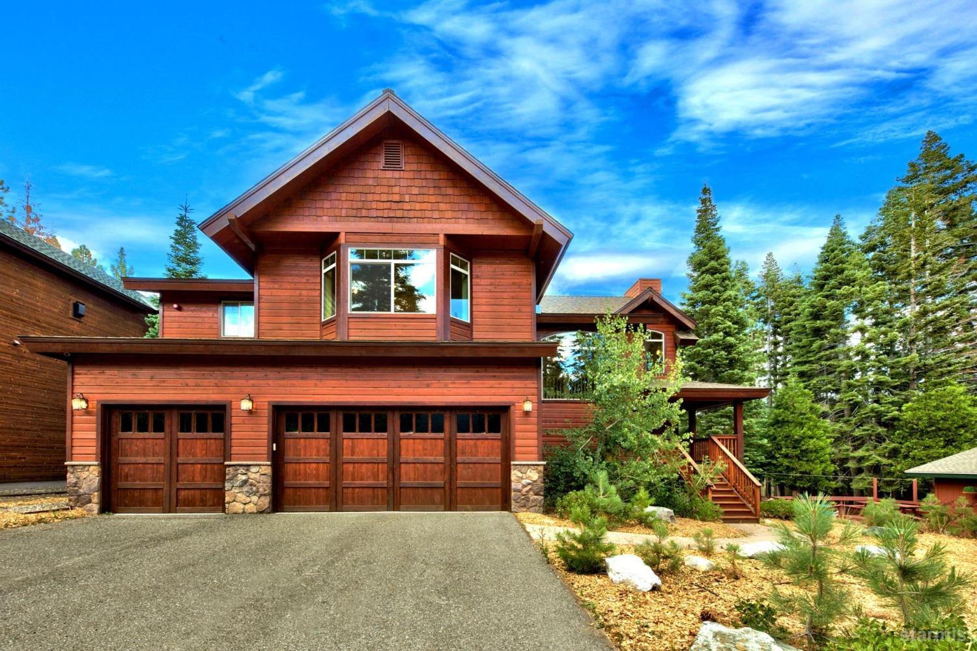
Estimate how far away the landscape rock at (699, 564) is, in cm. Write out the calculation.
Edges: (684, 558), (714, 567)
True size ≈ 39.6 cm
Size in the image = sqrt((714 - 684)^2 + (567 - 558)^2) = 31 px
Focal length ≈ 510 px
Distance = focal length * true size / size in the image = 510 * 39.6 / 31 = 651.5 cm
